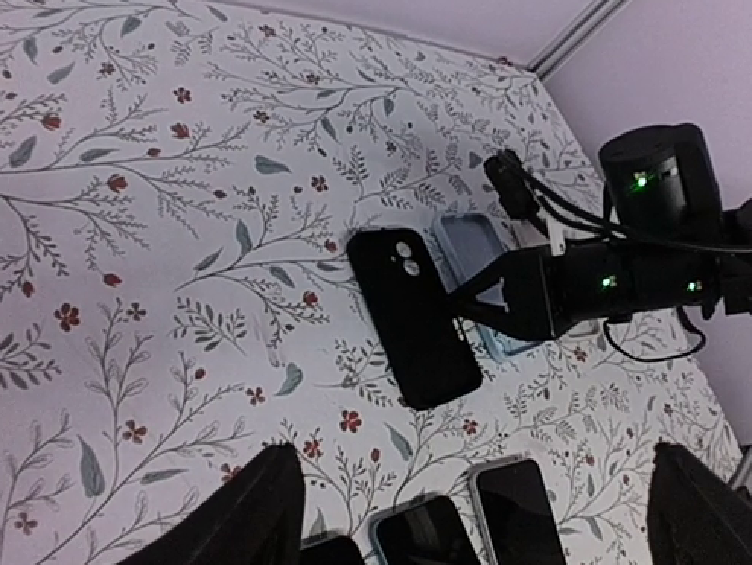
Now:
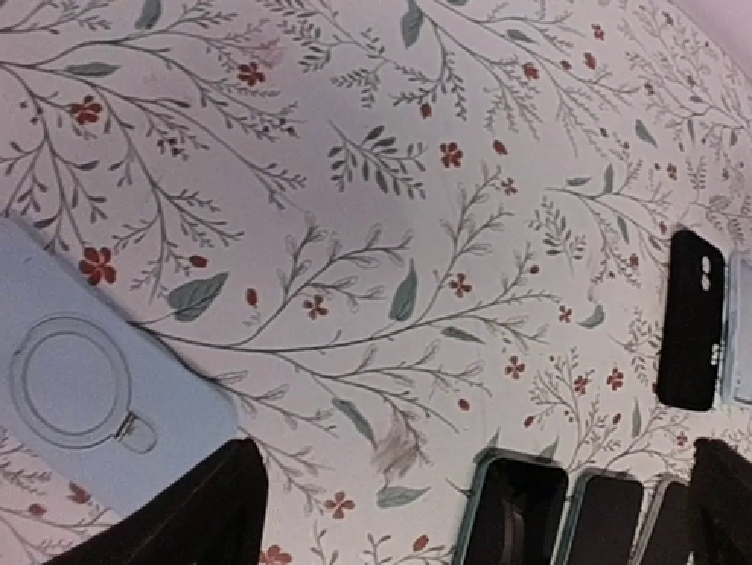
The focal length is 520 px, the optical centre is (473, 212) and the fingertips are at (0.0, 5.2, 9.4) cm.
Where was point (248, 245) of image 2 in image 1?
out of view
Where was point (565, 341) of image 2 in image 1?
[271, 420]
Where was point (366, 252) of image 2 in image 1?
[37, 452]
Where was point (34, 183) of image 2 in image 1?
out of view
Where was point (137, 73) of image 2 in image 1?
out of view
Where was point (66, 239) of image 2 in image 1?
out of view
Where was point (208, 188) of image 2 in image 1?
out of view
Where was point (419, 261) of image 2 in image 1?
[85, 432]
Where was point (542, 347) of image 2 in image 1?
[248, 440]
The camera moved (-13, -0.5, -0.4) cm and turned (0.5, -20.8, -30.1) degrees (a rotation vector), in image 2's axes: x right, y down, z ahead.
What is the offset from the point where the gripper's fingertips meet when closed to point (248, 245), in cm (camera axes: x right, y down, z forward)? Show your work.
Same point in image 1: out of view, so can't triangulate
Estimated depth ≈ 23.7 cm
Right of the camera ≈ -10.9 cm
Down from the camera ≈ 1.6 cm
From the fingertips = (right, down, depth) - fingertips = (-10.9, 1.6, 23.7) - (0.0, 5.2, 9.4) = (-10.9, -3.6, 14.3) cm
Between the fingers? no
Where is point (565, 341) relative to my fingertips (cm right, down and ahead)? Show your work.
Same point in image 1: (271, 420)
Lens distortion: too large to triangulate
Estimated depth ≈ 33.4 cm
Right of the camera ≈ 6.1 cm
Down from the camera ≈ 8.6 cm
From the fingertips = (right, down, depth) - fingertips = (6.1, 8.6, 33.4) - (0.0, 5.2, 9.4) = (6.1, 3.4, 24.0) cm
Between the fingers? no
